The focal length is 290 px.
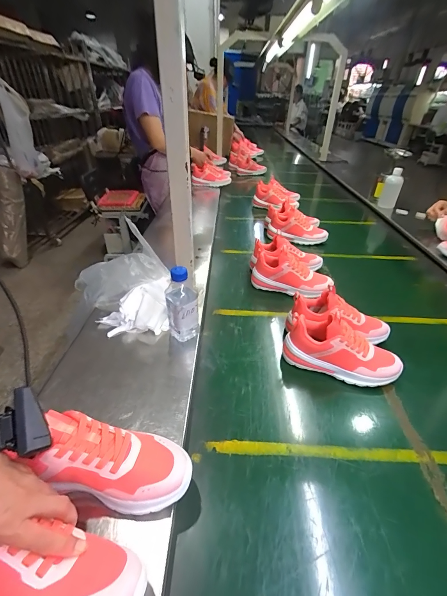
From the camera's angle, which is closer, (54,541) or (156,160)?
(54,541)

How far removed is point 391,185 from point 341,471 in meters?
1.284

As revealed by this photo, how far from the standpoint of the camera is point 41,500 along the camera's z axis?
0.934 feet

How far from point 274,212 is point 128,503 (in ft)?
3.278

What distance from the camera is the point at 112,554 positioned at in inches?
11.43

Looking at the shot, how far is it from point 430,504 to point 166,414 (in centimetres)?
39.8

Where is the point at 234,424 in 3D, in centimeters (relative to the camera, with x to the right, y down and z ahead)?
(1.8, 21.7, 49.3)

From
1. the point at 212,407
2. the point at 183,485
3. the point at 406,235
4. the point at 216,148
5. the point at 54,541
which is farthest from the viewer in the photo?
the point at 216,148

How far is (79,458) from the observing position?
13.08 inches

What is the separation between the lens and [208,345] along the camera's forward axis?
25.56 inches

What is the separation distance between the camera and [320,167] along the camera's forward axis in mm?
2210

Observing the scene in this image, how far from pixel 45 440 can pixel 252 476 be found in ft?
0.934

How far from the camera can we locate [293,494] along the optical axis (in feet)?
1.324

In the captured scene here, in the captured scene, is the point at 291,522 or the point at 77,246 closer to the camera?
the point at 291,522

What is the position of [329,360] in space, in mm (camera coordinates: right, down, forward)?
(209, 124, 565)

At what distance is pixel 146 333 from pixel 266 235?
734 millimetres

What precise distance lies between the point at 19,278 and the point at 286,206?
192.5cm

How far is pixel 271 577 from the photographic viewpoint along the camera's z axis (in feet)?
1.099

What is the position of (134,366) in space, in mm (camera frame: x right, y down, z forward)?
(-181, 139, 585)

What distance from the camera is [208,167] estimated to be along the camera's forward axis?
1.551 m

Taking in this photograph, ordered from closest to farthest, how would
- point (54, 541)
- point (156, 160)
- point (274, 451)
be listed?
point (54, 541), point (274, 451), point (156, 160)

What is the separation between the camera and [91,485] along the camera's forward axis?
349mm

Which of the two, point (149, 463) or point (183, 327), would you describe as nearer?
point (149, 463)
